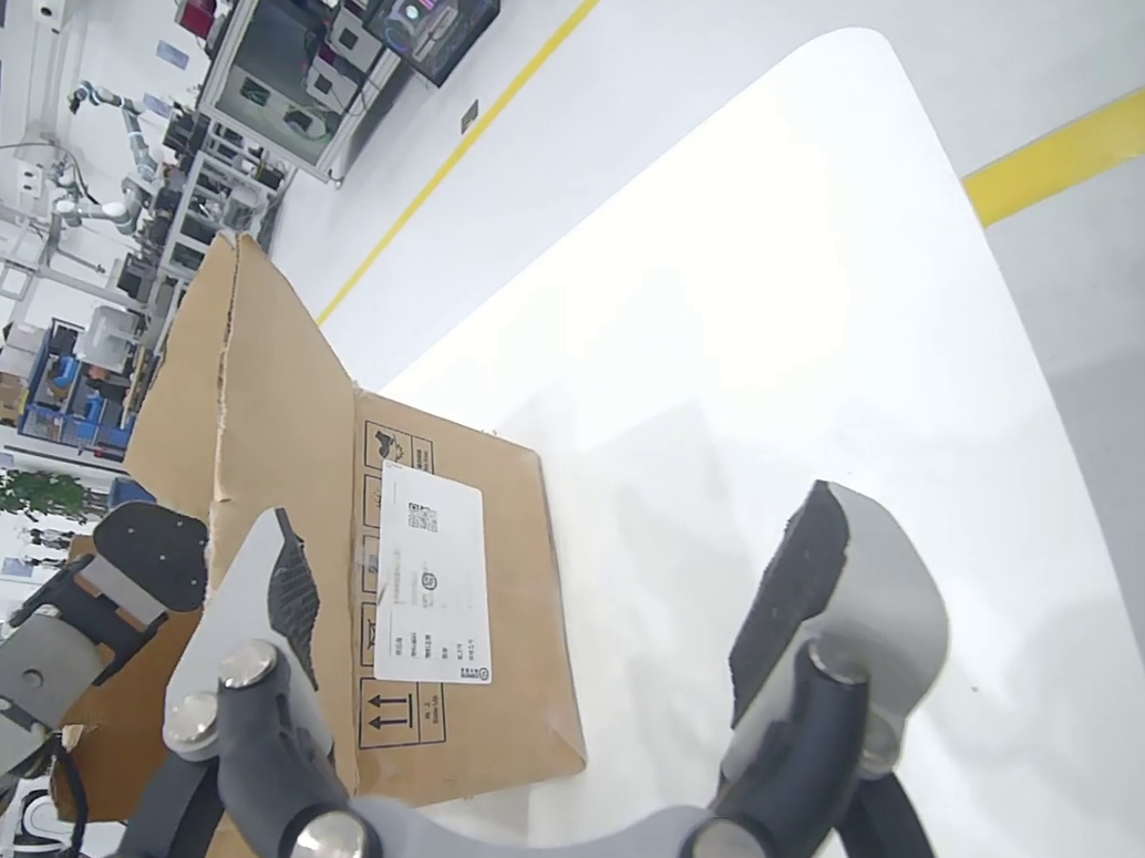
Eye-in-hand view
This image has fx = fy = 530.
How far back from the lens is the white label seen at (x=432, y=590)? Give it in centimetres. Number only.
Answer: 31.6
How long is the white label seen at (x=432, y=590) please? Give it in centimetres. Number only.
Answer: 12.9
